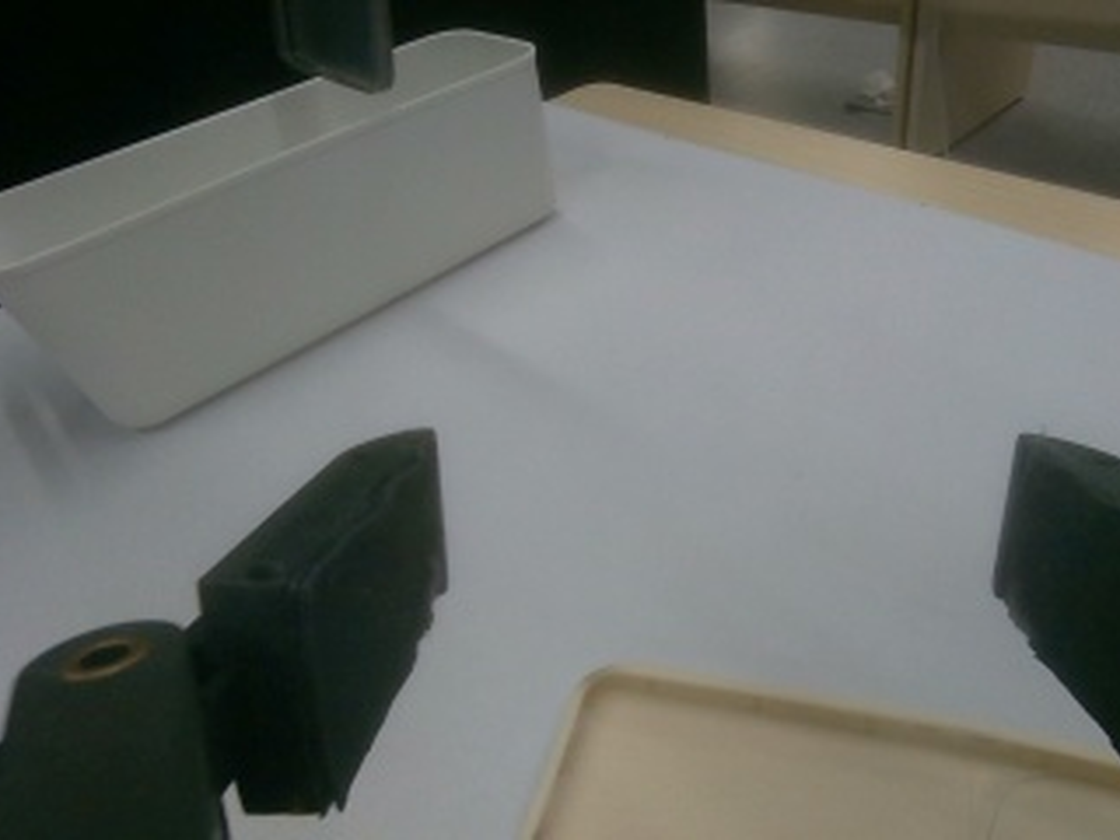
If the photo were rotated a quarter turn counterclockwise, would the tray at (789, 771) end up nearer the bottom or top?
Top.
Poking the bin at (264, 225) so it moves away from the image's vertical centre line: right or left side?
Right.
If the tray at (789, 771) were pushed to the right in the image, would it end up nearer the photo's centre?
No.
